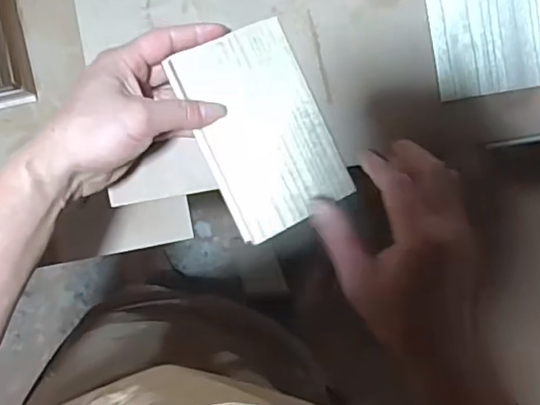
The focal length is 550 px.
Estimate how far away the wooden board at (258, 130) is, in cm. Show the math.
Opposite edges: (214, 39), (299, 223)
Physical span ~ 16.3 cm
Span in the image = sqrt((299 - 214)**2 + (223 - 39)**2) = 203 px
Distance from the camera = focal length * physical span / span in the image = 550 * 16.3 / 203 = 44.2 cm
